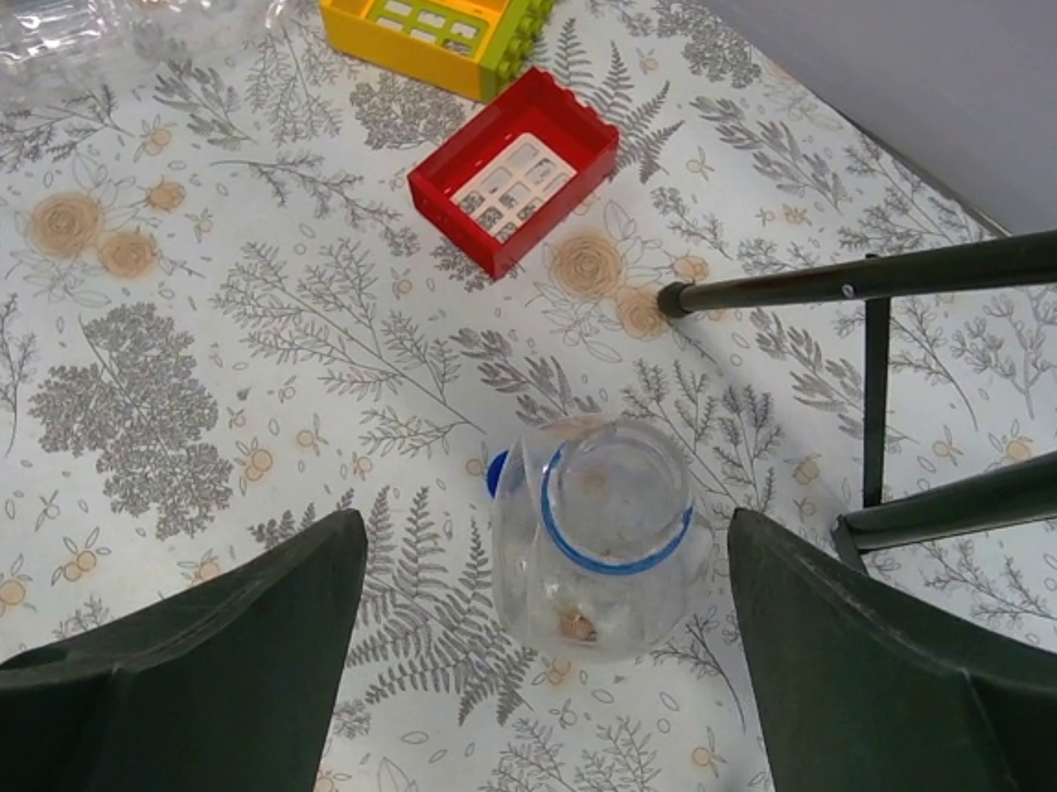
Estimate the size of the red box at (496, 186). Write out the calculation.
Physical size ≈ 10.3 cm
Edges: (446, 234), (582, 105)
Size in pixels = √((582 - 446)² + (234 - 105)²) = 187 px
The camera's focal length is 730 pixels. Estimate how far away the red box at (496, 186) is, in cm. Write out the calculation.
Distance from the camera = focal length × physical size / size in pixels = 730 × 10.3 / 187 = 40.2 cm
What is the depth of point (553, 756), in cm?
33.8
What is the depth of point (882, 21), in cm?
38.3
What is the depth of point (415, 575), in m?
0.356
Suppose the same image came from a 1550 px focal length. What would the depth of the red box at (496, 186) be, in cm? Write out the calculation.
Distance from the camera = focal length × physical size / size in pixels = 1550 × 10.3 / 187 = 85.4 cm
